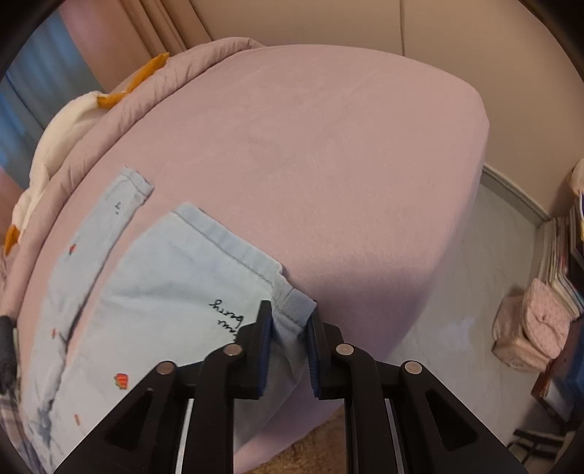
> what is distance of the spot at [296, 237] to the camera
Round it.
The spot at [296, 237] has a depth from the camera of 13 cm.
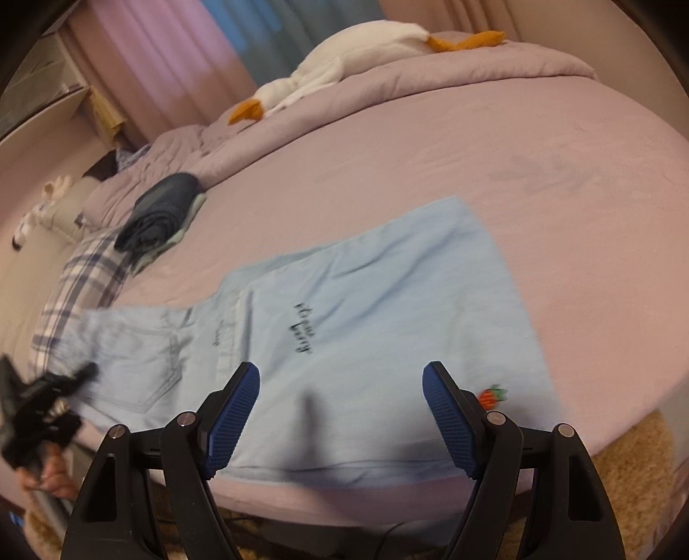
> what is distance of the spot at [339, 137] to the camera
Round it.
The spot at [339, 137] has a depth from the camera of 43 cm.
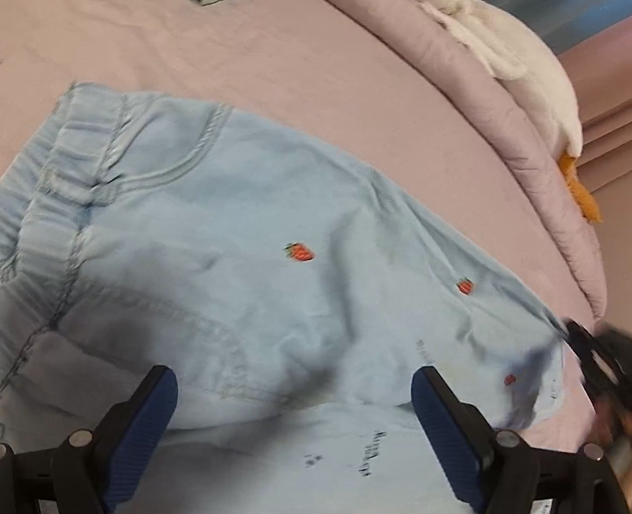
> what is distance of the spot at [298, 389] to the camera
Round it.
The spot at [298, 389] has a depth from the camera of 15 cm.
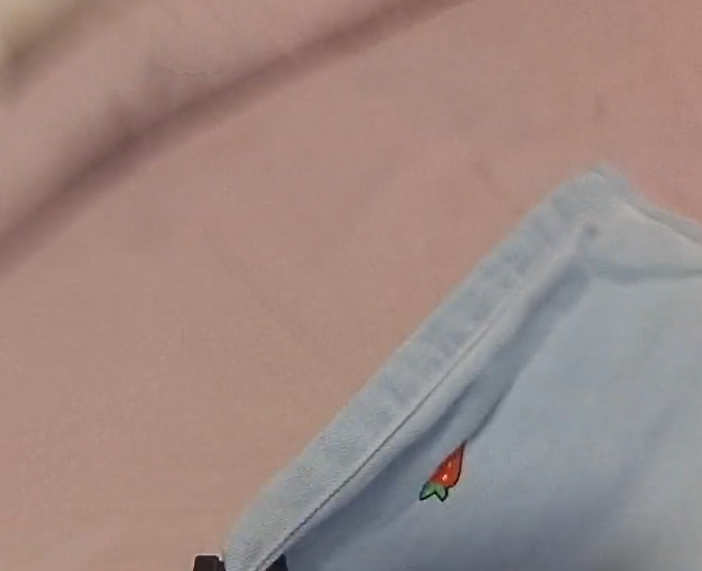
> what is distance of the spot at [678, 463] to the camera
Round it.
The spot at [678, 463] has a depth from the camera of 13 cm.
